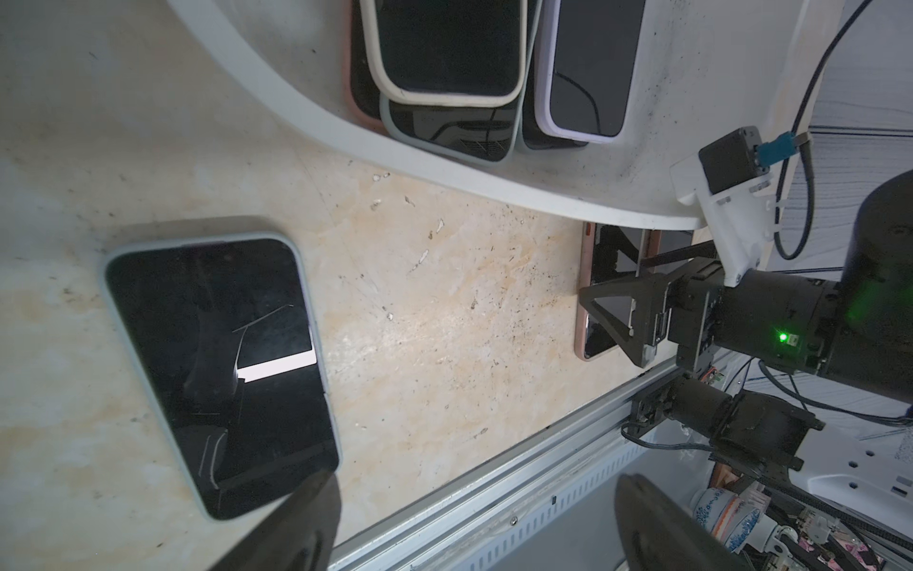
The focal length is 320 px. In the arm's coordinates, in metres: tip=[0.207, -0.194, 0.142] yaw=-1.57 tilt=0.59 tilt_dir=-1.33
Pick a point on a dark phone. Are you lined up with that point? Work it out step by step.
Dark phone: at (217, 365)
Spot straight below the gripper: (354, 328)
Gap right in the picture ≈ -0.068 m
Gap up in the picture ≈ 0.000 m
Picture right, in the arm's axes = (cos(yaw), sin(yaw)) = (cos(-1.57), sin(-1.57)) = (0.001, -1.000)
Picture up, in the arm's axes = (-sin(yaw), cos(yaw)) = (1.000, 0.001)
Move = gap right * picture right + gap up * picture up = -0.068 * (0.001, -1.000) + 0.000 * (1.000, 0.001) = (0.000, 0.068) m
Goal = tip + move = (0.207, -0.194) + (0.000, 0.068) = (0.207, -0.126) m
Distance to move = sqrt(0.000^2 + 0.068^2) = 0.068 m
Lined up (within 0.02 m)? 0.068 >= 0.02, so no
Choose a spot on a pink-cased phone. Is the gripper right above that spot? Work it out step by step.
Pink-cased phone: at (606, 251)
Spot straight below the gripper: (354, 328)
Gap right in the picture ≈ 0.223 m
Gap up in the picture ≈ 0.021 m
Picture right, in the arm's axes = (cos(yaw), sin(yaw)) = (cos(-1.57), sin(-1.57)) = (0.001, -1.000)
Picture up, in the arm's axes = (-sin(yaw), cos(yaw)) = (1.000, 0.001)
Move = gap right * picture right + gap up * picture up = 0.223 * (0.001, -1.000) + 0.021 * (1.000, 0.001) = (0.021, -0.223) m
Goal = tip + move = (0.207, -0.194) + (0.021, -0.223) = (0.228, -0.417) m
Distance to move = sqrt(0.021^2 + (-0.223)^2) = 0.224 m
Lined up (within 0.02 m)? 0.224 >= 0.02, so no
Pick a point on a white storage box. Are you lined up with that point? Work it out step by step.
White storage box: at (681, 88)
Spot straight below the gripper: (354, 328)
Gap right in the picture ≈ 0.283 m
Gap up in the picture ≈ 0.147 m
Picture right, in the arm's axes = (cos(yaw), sin(yaw)) = (cos(-1.57), sin(-1.57)) = (0.001, -1.000)
Picture up, in the arm's axes = (-sin(yaw), cos(yaw)) = (1.000, 0.001)
Move = gap right * picture right + gap up * picture up = 0.283 * (0.001, -1.000) + 0.147 * (1.000, 0.001) = (0.147, -0.283) m
Goal = tip + move = (0.207, -0.194) + (0.147, -0.283) = (0.354, -0.477) m
Distance to move = sqrt(0.147^2 + (-0.283)^2) = 0.319 m
Lined up (within 0.02 m)? 0.319 >= 0.02, so no
